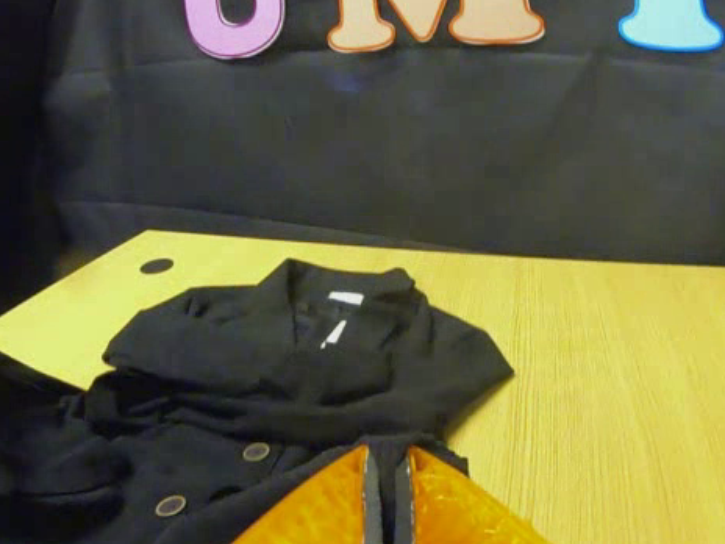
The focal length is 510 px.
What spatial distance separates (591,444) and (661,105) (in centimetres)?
57.3

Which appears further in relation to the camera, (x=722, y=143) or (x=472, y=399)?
(x=722, y=143)

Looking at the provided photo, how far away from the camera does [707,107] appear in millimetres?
595

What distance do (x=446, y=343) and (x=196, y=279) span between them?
38.5 centimetres

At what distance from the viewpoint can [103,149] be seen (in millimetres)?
1106

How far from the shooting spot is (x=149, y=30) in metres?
0.930

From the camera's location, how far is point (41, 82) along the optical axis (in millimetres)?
984

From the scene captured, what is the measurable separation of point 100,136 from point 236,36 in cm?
47.3

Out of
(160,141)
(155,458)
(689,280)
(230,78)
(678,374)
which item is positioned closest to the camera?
(155,458)

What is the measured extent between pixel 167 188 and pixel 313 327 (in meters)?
0.716

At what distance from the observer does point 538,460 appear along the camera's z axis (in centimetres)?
34.9

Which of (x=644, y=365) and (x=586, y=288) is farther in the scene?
(x=586, y=288)

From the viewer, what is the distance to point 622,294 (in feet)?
1.914

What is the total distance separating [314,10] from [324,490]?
2.927ft

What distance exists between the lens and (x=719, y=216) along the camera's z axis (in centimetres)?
64.6

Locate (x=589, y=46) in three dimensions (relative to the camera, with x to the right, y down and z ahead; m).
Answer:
(0.334, -0.382, 0.642)

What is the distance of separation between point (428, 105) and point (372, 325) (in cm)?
46.4

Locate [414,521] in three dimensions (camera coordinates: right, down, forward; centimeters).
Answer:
(1.2, 6.3, 10.2)

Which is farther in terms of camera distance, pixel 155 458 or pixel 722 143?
pixel 722 143

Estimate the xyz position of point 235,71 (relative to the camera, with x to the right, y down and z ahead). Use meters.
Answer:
(-0.246, -0.440, 0.904)

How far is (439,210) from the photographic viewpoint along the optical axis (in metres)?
0.862

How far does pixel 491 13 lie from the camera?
2.243 feet

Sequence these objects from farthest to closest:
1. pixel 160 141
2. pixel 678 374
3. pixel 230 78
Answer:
pixel 160 141, pixel 230 78, pixel 678 374
